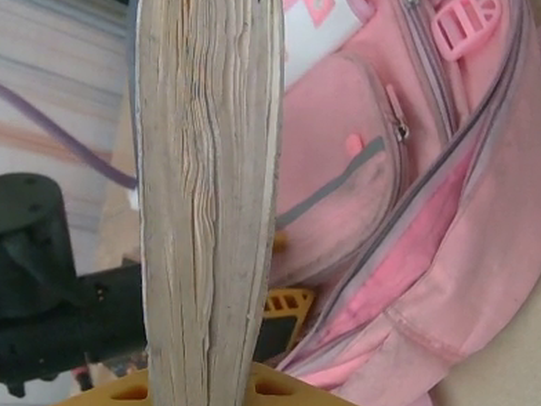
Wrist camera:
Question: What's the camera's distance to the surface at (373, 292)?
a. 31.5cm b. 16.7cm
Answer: a.

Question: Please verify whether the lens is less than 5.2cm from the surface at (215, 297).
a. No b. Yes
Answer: a.

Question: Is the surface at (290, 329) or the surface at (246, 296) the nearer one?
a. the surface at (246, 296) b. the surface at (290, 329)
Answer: a.

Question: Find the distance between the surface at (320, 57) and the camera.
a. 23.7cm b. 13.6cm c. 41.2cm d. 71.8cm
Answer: c.

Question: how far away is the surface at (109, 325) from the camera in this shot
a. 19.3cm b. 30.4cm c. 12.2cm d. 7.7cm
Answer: b.

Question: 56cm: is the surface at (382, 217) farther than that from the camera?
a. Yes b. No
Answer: b.

